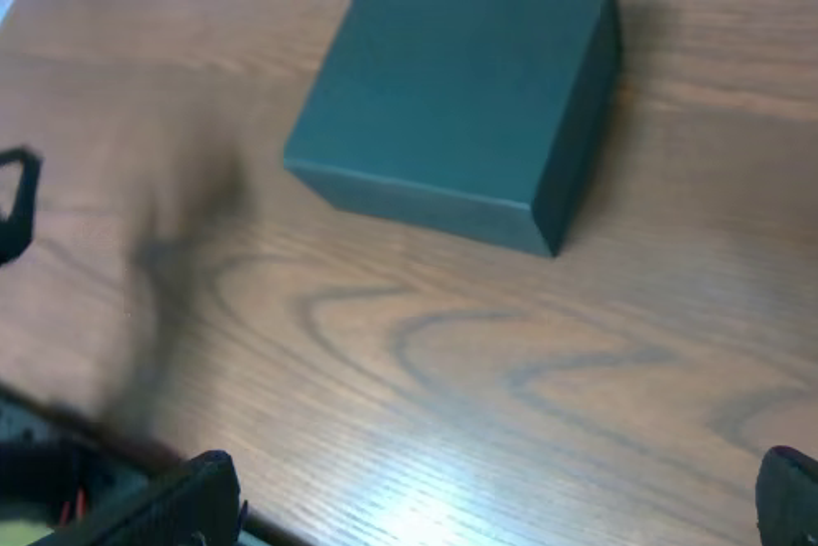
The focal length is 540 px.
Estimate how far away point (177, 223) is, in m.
0.522
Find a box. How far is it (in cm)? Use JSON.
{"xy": [447, 99], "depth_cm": 35.3}
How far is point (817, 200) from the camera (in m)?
0.344
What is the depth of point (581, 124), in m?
0.361
